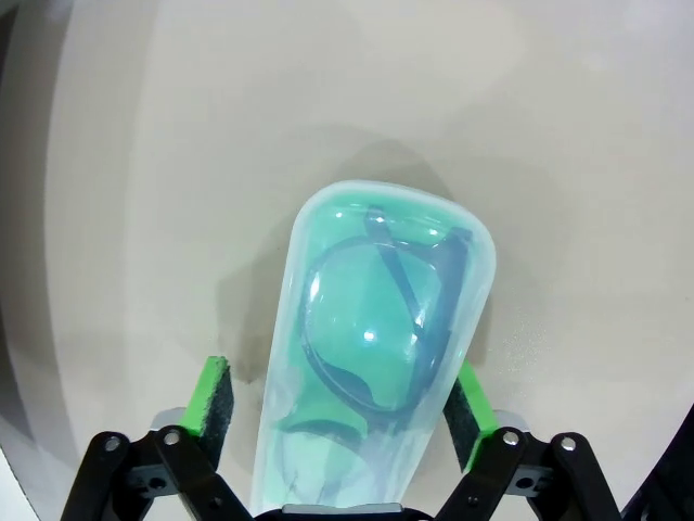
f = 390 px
The depth of pixel (95, 179) is 135 mm.
Of the pair pixel (222, 328) and pixel (581, 75), the one farther out is pixel (222, 328).
From the viewpoint of this photo, pixel (39, 440) is 192 mm away.
The segment joining pixel (95, 179) and pixel (581, 75) has a length of 192 mm.
The depth of pixel (492, 172) is 126 mm.
The camera sees pixel (524, 50) at a depth of 112 mm.
The distance between the lens and pixel (205, 103) is 125 mm.
Measured point to point, pixel (205, 103) and pixel (492, 172) are 104 mm apart.
